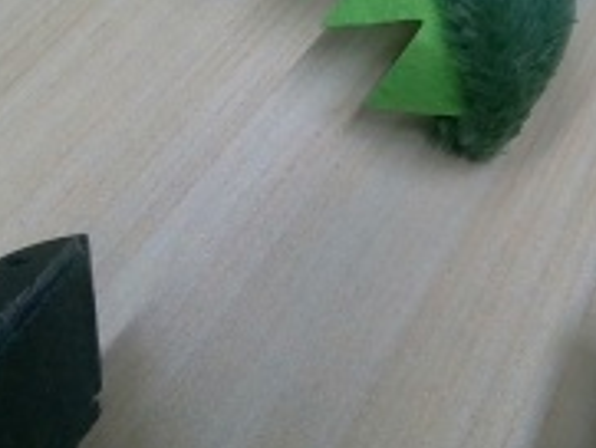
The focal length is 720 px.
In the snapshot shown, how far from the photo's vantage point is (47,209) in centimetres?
11.8

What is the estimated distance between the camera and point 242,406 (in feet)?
0.33

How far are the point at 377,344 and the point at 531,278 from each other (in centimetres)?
2.7

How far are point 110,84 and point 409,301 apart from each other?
0.218ft

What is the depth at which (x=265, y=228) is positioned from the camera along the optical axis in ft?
0.38

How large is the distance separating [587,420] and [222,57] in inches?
3.41

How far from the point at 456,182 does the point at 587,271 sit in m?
0.03

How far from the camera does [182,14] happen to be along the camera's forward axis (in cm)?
13.8

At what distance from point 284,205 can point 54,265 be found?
0.153 ft

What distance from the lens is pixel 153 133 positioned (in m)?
0.12

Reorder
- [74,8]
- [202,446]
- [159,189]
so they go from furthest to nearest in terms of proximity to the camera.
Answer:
[74,8] > [159,189] > [202,446]

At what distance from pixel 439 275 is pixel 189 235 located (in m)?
0.04

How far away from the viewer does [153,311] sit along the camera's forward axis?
0.356 feet

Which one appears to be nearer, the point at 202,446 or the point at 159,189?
the point at 202,446

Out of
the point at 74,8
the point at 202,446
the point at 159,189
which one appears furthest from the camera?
the point at 74,8

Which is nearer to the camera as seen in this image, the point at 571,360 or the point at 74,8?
the point at 571,360

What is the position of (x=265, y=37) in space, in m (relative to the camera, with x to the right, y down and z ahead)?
(-0.006, -0.035, 0.135)

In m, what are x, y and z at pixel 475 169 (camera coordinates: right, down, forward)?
(0.030, -0.009, 0.120)

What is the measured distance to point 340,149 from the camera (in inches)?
4.81

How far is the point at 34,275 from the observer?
2.97 inches

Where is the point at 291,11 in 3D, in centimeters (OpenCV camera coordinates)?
(-0.1, -4.1, 13.8)

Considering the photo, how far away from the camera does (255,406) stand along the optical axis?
101mm

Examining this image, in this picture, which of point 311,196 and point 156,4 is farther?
point 156,4
